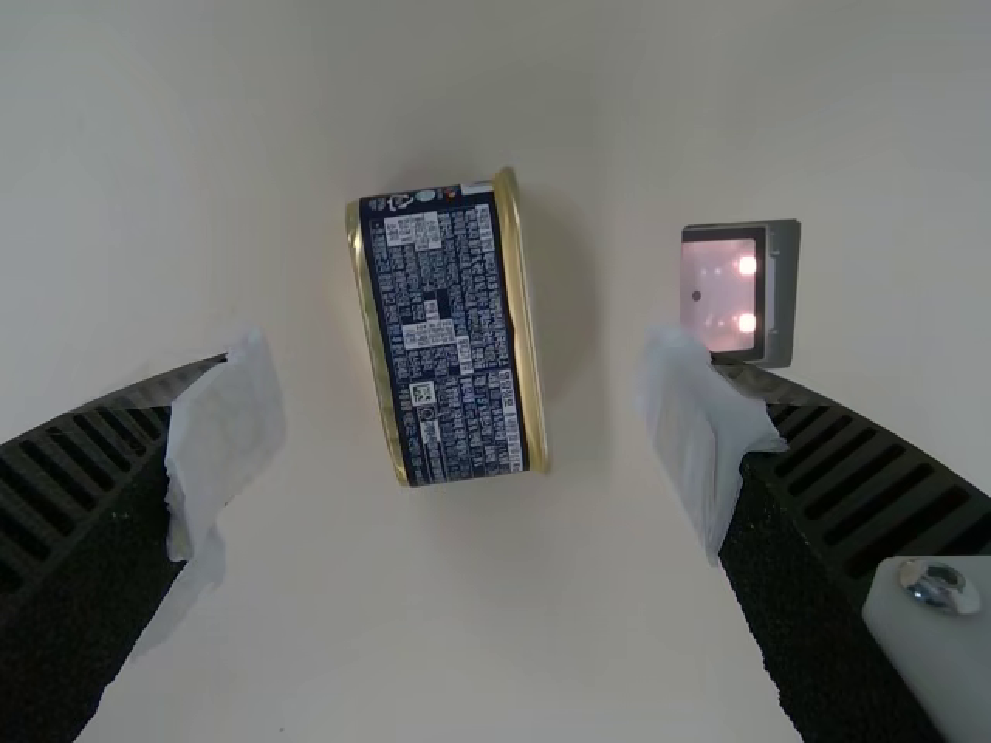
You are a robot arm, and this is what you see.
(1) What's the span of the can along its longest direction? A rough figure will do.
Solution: ~9cm
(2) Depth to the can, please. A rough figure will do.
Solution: ~17cm
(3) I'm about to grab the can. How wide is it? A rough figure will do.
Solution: ~5cm
